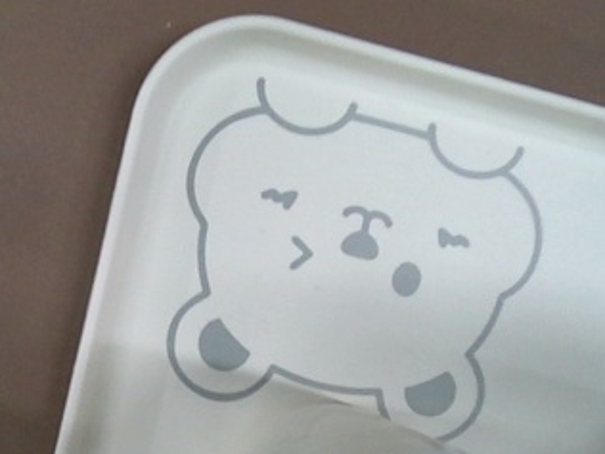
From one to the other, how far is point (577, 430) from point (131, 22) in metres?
0.174

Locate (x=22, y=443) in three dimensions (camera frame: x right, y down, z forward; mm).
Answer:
(-80, 61, 199)

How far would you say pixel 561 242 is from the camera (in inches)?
8.82

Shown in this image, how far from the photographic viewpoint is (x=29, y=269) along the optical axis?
0.659 feet

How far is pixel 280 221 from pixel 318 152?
0.022 m

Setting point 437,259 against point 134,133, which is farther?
point 437,259

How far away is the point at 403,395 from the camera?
215mm

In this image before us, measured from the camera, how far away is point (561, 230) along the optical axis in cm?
22.4

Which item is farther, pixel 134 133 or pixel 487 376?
pixel 487 376

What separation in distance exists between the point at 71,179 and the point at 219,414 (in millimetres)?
78

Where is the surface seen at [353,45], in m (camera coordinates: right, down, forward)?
(0.013, -0.048, 0.207)

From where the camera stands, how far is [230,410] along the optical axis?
20.6 cm

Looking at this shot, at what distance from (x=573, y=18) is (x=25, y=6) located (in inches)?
6.10

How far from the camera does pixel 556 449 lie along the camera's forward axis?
0.733 ft

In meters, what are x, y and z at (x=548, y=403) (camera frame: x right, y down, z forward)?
(0.072, 0.052, 0.223)

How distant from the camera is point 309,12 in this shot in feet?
0.708

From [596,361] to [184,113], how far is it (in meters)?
0.139

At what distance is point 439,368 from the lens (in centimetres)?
21.7

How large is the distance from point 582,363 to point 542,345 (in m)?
0.014

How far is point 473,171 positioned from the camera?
0.219 metres
